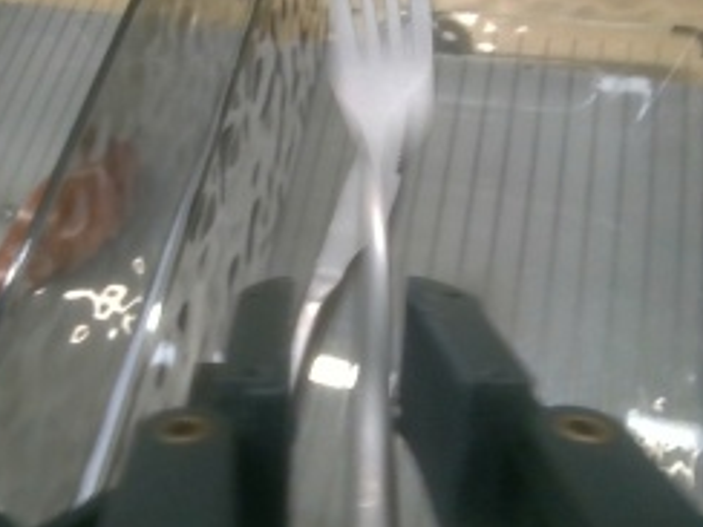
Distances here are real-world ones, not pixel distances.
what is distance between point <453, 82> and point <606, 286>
about 3.9 inches
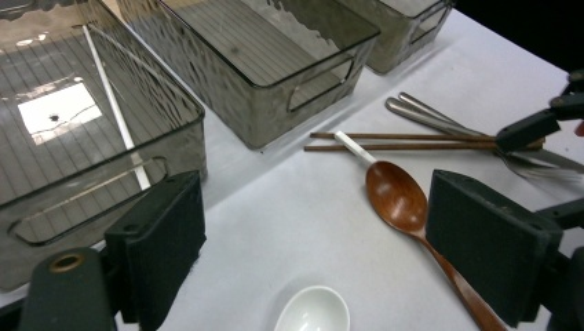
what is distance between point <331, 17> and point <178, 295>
about 11.7 inches
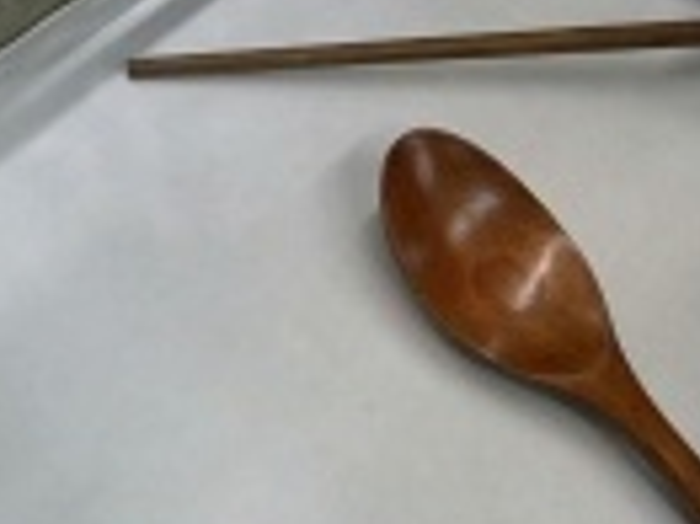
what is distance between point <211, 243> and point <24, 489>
about 2.7 inches
